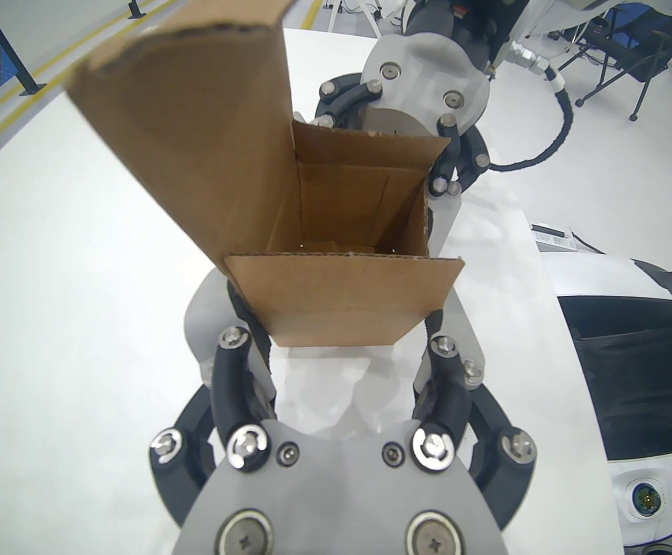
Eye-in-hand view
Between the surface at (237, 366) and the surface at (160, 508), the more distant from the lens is the surface at (160, 508).
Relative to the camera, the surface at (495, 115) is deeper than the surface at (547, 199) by 15.5 in.
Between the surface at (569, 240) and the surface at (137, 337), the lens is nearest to the surface at (137, 337).
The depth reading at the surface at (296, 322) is 4.4 in.
